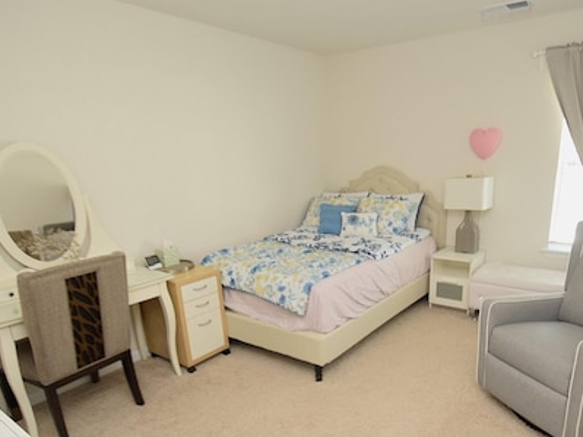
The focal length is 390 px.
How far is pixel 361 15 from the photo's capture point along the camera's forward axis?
2.98 meters

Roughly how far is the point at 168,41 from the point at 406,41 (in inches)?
80.7

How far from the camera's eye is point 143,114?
298cm

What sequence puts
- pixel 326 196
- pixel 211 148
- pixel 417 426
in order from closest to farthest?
pixel 417 426, pixel 211 148, pixel 326 196

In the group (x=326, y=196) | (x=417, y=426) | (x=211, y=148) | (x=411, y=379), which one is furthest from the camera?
(x=326, y=196)

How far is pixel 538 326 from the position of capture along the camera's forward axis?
191 cm

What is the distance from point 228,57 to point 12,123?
1643mm

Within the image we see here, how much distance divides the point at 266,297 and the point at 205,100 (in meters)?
1.69

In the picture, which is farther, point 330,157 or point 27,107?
point 330,157

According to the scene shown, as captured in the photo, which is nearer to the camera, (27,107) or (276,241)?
(27,107)

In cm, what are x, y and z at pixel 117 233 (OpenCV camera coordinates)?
(-114, 12, 288)

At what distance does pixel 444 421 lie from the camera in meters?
1.93

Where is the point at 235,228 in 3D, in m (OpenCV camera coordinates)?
(-0.46, 0.11, 3.64)

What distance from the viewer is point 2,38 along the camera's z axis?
243cm

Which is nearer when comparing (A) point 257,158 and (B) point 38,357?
(B) point 38,357

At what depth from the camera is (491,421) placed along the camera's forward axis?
188cm

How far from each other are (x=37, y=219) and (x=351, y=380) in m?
2.11

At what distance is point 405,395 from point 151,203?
2189 mm

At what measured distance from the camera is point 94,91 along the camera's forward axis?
2.76 meters

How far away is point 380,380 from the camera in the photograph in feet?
7.78

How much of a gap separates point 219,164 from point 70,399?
197 cm

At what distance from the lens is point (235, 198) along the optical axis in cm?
362

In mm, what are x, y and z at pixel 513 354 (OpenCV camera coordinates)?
(1146, 700, 1825)
